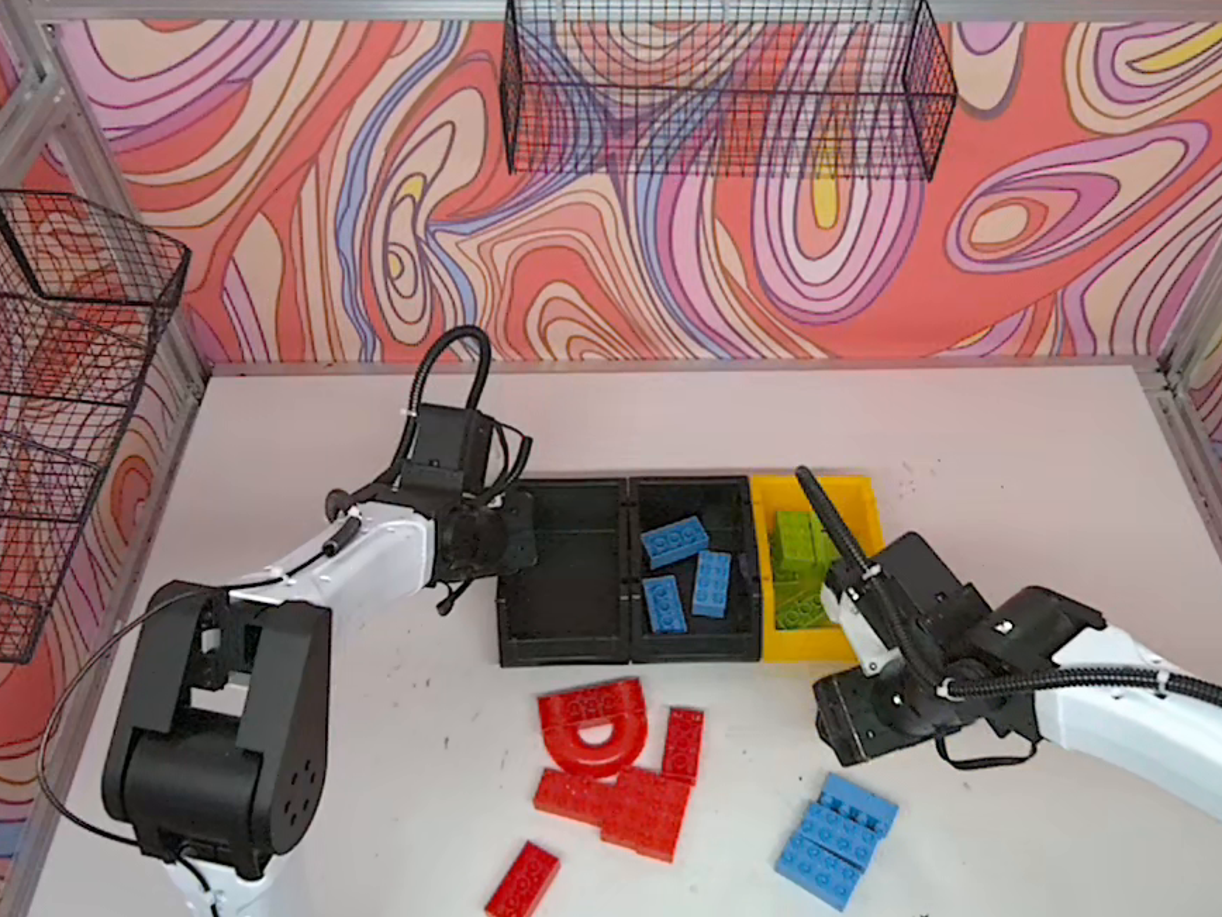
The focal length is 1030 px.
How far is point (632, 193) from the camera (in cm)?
111.4
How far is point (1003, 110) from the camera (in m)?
1.048
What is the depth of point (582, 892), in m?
0.855
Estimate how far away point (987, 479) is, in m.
1.142
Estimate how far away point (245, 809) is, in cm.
50.3
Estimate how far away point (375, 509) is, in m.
0.706
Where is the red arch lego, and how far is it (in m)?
(620, 705), 0.944 m
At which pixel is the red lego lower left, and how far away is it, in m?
(513, 903), 0.830 m
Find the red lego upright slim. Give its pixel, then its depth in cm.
(683, 738), 92.2 cm
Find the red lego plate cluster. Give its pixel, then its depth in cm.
(645, 812), 87.7 cm
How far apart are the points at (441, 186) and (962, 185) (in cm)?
56.0
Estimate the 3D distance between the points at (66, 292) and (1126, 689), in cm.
99.6
